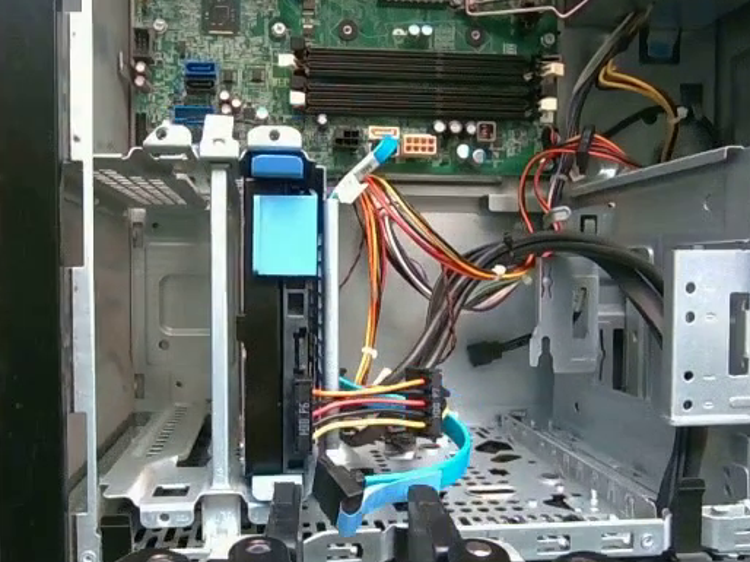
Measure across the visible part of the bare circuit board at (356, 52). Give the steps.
Real size ≈ 23.9 cm
Endpoints: (133, 52), (550, 52)
Size in pixels = 550 - 133 = 417 px
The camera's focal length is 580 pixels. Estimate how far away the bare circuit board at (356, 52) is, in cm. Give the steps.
Distance = focal length × real size / size in pixels = 580 × 23.9 / 417 = 33.2 cm
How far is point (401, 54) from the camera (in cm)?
32.6
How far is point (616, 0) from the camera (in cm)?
31.6
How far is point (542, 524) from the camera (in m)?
0.189
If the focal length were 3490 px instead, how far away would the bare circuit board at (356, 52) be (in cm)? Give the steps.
Distance = focal length × real size / size in pixels = 3490 × 23.9 / 417 = 200.0 cm
